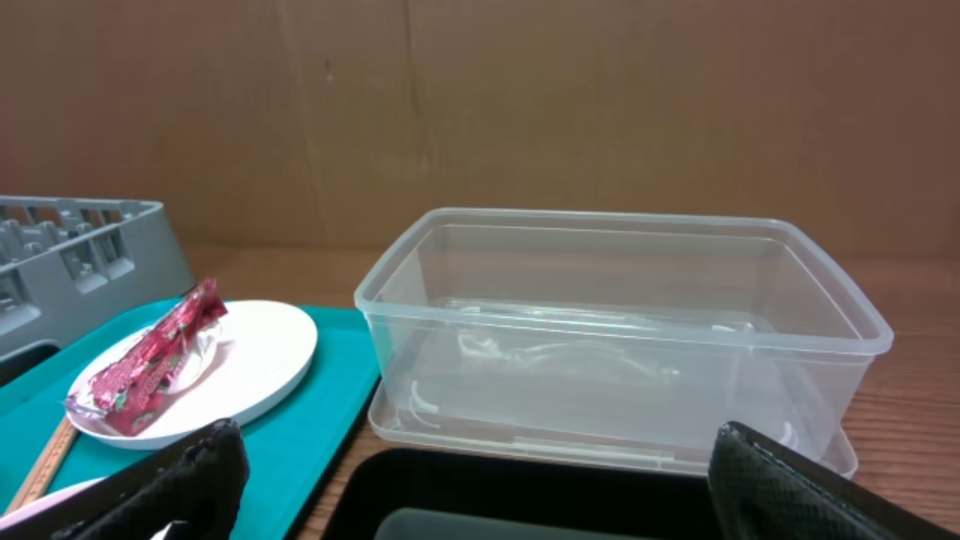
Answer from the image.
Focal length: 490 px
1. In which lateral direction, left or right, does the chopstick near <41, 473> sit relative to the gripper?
Left.
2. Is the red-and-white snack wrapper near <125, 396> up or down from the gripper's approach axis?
Down.
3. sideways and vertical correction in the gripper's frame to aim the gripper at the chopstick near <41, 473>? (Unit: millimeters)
Left: 289 mm; down: 186 mm.
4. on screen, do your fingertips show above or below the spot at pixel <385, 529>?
Above.
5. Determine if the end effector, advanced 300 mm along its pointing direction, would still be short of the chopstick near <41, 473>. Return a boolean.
False
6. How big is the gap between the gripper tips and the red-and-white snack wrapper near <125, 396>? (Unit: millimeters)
353 mm.
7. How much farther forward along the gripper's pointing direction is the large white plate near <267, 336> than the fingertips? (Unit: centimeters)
31.7 cm.
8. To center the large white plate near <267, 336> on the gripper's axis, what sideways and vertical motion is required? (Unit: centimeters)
Left: 19.9 cm; down: 17.8 cm.
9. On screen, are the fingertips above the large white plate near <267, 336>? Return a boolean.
False.
